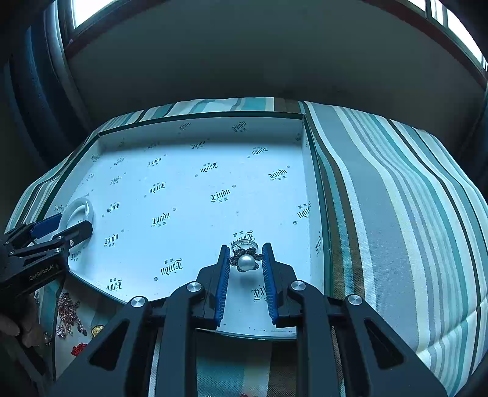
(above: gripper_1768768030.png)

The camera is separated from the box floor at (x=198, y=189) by 17.6 cm.
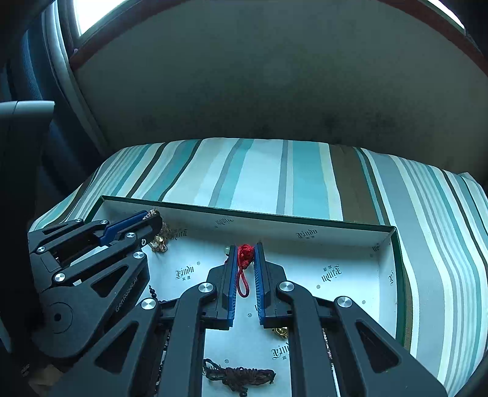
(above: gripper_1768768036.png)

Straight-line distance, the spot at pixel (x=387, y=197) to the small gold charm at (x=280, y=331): 21.2 cm.
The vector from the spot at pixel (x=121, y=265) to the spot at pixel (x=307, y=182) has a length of 20.9 cm.
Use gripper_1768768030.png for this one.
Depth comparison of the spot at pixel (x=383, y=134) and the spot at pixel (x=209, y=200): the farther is the spot at pixel (x=383, y=134).
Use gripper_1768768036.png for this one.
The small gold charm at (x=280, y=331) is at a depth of 11.4 cm.
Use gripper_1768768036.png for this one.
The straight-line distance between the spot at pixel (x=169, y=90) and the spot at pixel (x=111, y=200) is 43.2 cm.
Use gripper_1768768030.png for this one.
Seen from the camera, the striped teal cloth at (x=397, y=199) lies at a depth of 15.6 cm.
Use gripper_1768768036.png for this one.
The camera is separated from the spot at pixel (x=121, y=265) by 7.9 cm.
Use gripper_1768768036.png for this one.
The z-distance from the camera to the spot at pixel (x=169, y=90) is 45.4 cm.
